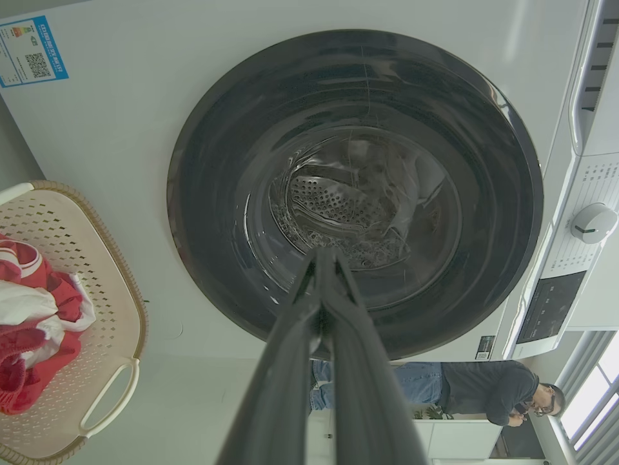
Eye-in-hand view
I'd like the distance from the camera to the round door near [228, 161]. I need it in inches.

Approx. 15.6 in

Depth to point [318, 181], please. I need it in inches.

Approx. 18.3 in

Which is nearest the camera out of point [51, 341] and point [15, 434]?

Point [15, 434]

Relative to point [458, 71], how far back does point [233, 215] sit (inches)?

Approx. 4.7 in

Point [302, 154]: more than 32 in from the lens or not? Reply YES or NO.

NO

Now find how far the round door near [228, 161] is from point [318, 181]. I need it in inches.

Approx. 5.3 in

